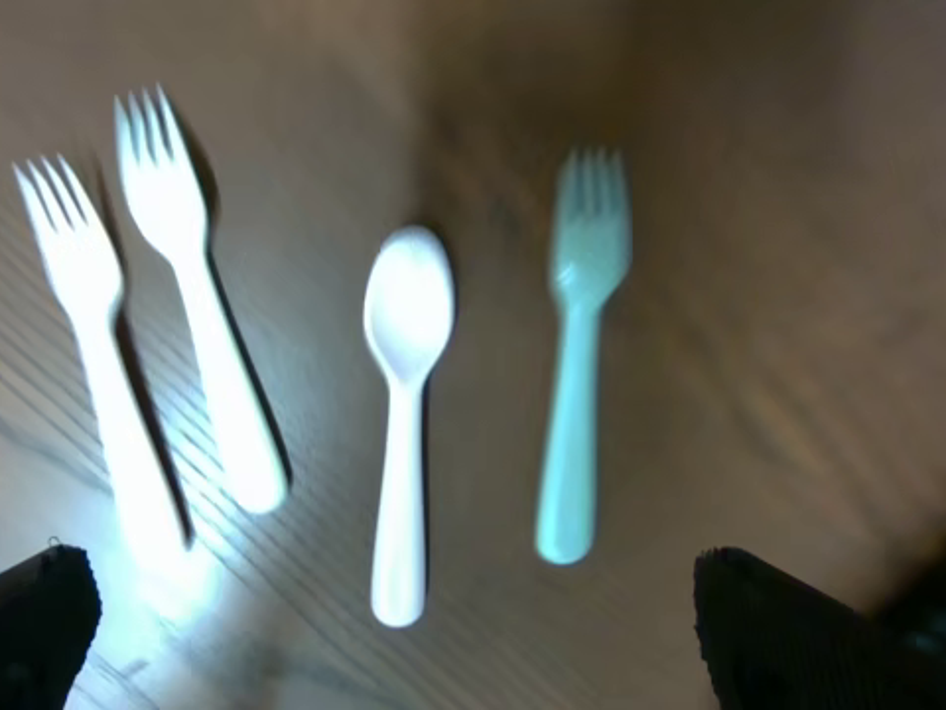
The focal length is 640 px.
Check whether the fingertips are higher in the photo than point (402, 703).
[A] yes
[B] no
A

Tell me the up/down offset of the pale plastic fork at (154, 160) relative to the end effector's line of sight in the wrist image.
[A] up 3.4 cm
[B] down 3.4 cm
A

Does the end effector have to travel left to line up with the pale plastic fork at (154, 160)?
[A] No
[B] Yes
B

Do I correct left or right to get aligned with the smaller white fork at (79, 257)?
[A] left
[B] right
A

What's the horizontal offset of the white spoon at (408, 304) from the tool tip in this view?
Right 0.9 cm.

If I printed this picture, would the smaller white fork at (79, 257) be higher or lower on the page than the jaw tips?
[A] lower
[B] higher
B

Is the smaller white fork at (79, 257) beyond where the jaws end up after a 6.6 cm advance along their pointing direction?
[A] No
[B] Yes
B

